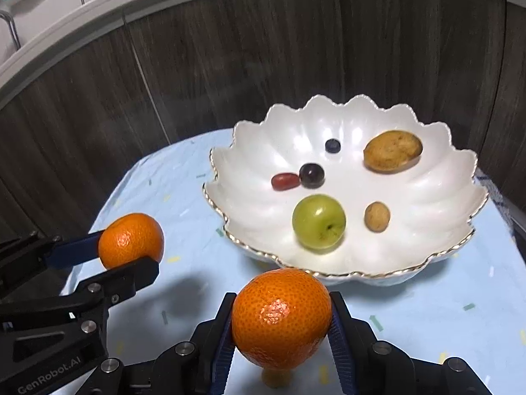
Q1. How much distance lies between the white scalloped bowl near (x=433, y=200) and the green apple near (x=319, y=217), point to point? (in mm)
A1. 143

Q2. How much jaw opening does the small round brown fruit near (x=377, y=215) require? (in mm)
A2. 25

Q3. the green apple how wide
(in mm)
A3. 47

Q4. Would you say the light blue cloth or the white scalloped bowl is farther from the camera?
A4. white scalloped bowl

